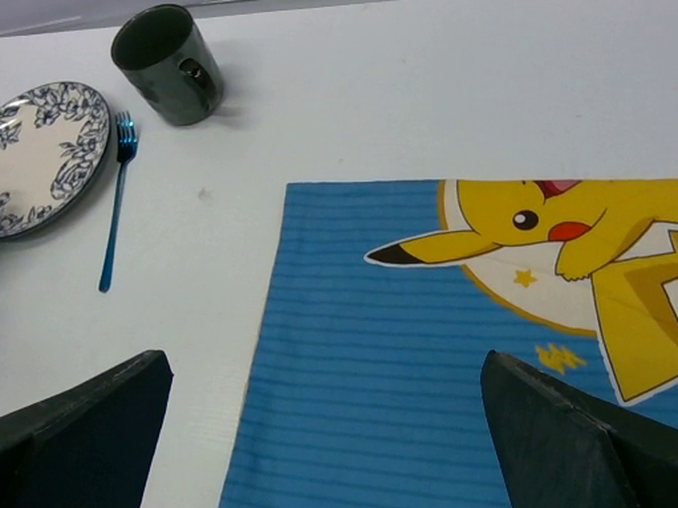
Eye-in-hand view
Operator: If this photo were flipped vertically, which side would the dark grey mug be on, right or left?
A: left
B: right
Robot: A
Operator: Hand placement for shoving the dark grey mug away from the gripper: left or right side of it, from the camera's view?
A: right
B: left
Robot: A
